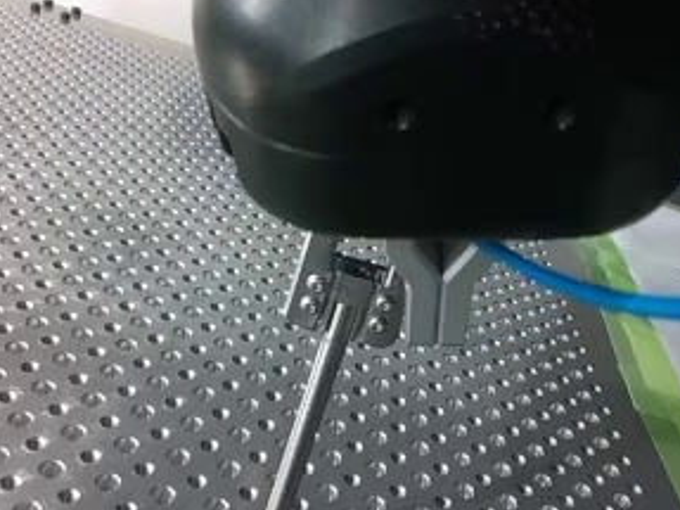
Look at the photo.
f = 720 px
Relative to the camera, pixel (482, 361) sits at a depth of 40.3 centimeters.
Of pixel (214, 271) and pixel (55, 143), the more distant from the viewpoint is pixel (55, 143).
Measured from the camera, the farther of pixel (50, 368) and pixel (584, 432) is pixel (584, 432).
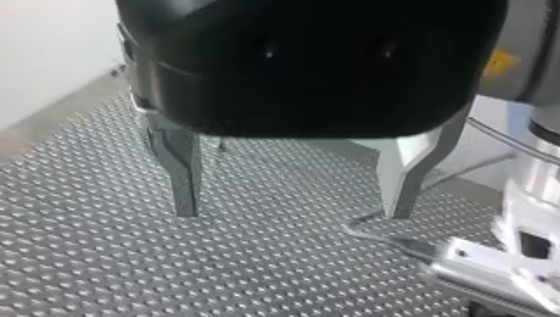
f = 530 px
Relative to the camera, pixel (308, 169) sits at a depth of 77.3 centimeters.
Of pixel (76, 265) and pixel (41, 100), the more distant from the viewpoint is pixel (41, 100).
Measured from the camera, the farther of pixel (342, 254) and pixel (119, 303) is pixel (342, 254).
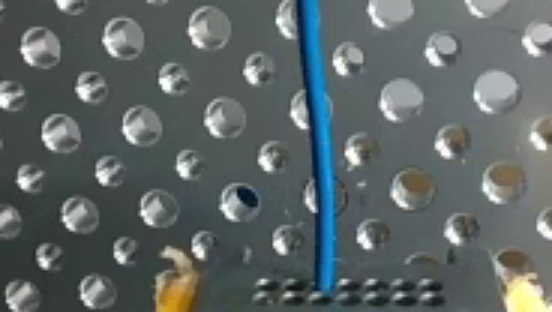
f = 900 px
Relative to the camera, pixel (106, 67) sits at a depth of 20.7 centimeters.
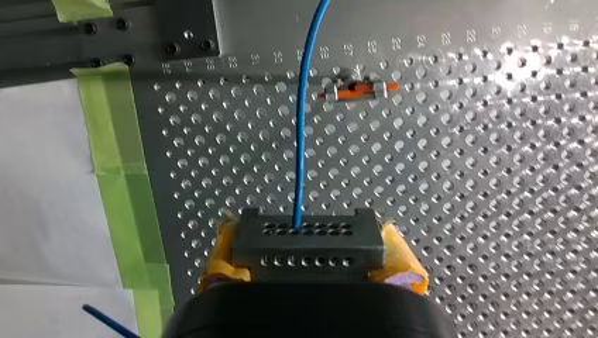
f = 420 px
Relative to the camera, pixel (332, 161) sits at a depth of 38.4 centimeters.
